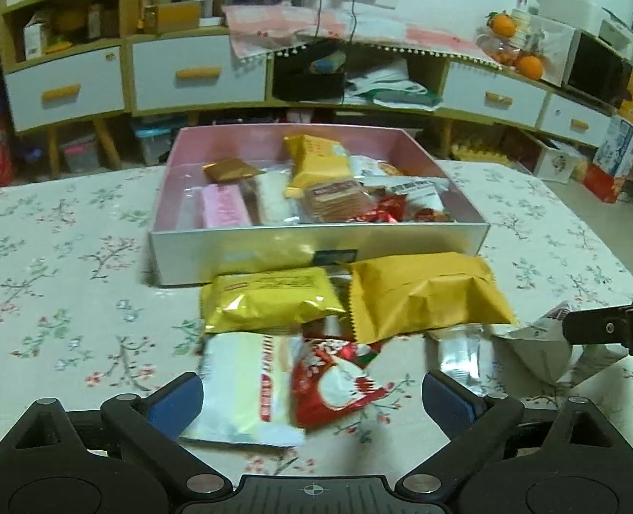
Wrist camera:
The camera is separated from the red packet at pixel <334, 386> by 0.166 m.
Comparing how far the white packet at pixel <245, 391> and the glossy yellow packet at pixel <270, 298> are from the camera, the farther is the glossy yellow packet.
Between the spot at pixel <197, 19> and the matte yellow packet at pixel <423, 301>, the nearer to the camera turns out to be the matte yellow packet at pixel <423, 301>.
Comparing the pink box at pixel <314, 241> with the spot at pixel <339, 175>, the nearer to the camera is the pink box at pixel <314, 241>.
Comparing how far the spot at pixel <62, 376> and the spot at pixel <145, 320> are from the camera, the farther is the spot at pixel <145, 320>.
